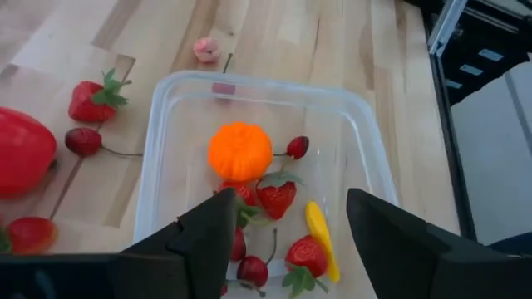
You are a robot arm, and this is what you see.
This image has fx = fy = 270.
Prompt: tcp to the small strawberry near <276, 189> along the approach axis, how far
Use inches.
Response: 3.6 in.

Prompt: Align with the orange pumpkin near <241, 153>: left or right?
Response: Left.

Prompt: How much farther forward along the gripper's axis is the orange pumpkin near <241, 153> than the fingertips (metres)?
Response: 0.095 m.

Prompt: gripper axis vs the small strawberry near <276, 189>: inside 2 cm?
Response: No.

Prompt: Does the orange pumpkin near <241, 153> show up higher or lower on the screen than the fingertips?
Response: Higher.

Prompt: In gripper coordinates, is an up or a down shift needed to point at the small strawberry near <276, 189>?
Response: Down.

